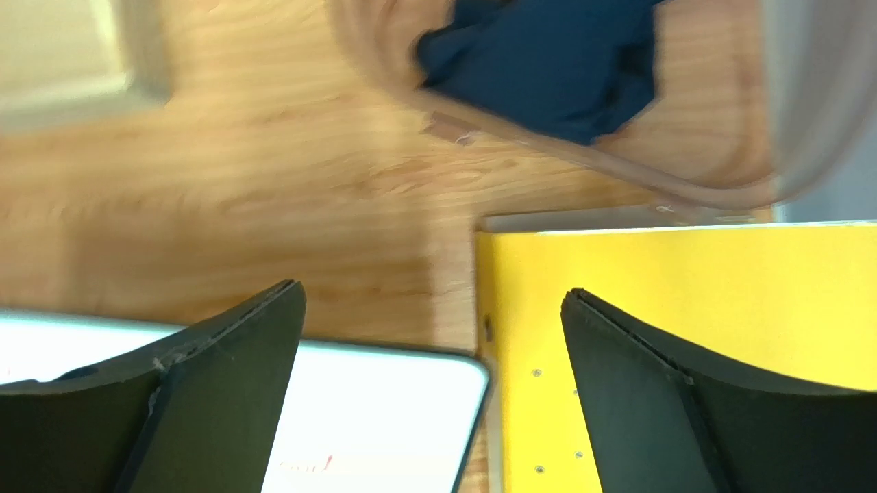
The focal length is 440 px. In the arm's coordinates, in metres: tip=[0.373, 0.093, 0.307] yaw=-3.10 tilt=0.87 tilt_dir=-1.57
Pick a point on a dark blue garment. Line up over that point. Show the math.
Dark blue garment: pixel (545, 61)
Going straight down, the gripper lands at: (424, 258)
Gap right in the image ≈ 0.082 m
Gap up in the image ≈ 0.138 m
Image right, in the arm's axes = (cos(yaw), sin(yaw)) = (cos(-3.10), sin(-3.10)) = (-0.999, -0.042)
Image up, in the arm's axes = (-sin(yaw), cos(yaw)) = (0.042, -0.999)
Move = gap right * image right + gap up * image up = 0.082 * (-0.999, -0.042) + 0.138 * (0.042, -0.999) = (-0.076, -0.141) m
New position = tip + move = (0.373, 0.093) + (-0.076, -0.141) = (0.297, -0.048) m
Length of the move = sqrt((-0.076)^2 + (-0.141)^2) = 0.160 m
Lined up before the move (within 0.02 m)? 0.160 >= 0.02, so no
